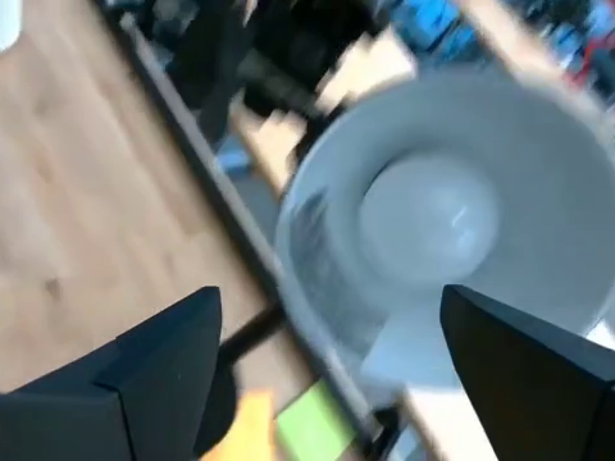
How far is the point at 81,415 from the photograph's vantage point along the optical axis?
48mm

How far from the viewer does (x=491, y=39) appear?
6.309ft

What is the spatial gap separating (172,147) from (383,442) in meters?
0.447

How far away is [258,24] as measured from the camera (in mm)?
256

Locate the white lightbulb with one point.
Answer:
(441, 211)

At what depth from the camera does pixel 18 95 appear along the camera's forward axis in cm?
45.5

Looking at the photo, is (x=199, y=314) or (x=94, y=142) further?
(x=94, y=142)

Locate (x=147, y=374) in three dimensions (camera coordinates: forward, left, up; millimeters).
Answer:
(64, 25, -23)

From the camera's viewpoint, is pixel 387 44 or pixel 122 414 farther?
pixel 387 44

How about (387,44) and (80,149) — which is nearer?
(80,149)

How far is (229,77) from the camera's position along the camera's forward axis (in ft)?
0.770

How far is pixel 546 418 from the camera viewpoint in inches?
2.73

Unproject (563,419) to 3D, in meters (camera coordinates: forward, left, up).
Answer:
(0.066, -0.040, -0.030)

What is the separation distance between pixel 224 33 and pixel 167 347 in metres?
0.201

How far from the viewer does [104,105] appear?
1.683 feet

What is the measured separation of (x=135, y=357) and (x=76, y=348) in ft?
1.203

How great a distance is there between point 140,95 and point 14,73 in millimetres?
143

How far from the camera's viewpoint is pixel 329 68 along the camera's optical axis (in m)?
0.277
